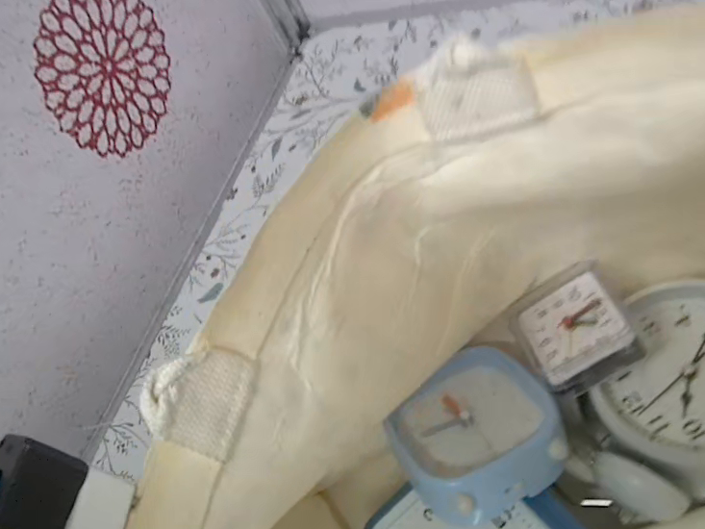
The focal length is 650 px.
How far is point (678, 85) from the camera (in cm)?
21.9
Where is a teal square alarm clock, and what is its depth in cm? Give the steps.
Location: (474, 435)
Edge pixels: (406, 475), (550, 393)
Apparent size = sqrt((550 - 406)^2 + (475 - 393)^2) = 166 px
Real size: about 9.2 cm
Depth = focal length * real size / apparent size = 650 * 9.2 / 166 = 36.0 cm
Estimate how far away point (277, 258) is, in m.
0.257
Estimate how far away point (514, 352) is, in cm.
40.8
